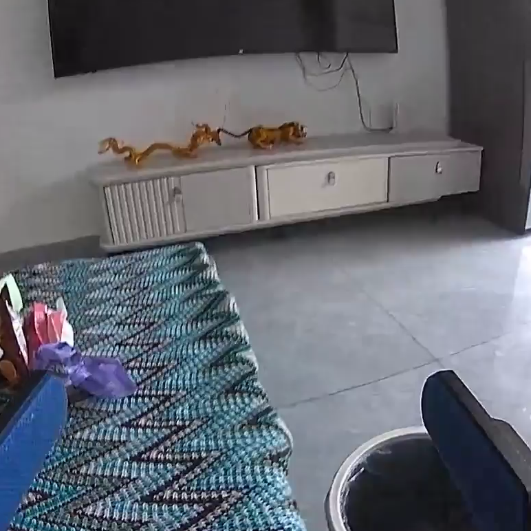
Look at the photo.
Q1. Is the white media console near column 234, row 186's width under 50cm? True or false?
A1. True

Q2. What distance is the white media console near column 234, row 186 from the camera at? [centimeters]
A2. Its depth is about 163.2cm.

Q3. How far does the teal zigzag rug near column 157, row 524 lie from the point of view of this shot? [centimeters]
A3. Close to 23.1cm.

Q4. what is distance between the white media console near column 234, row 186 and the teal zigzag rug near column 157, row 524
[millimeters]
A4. About 1467mm apart.

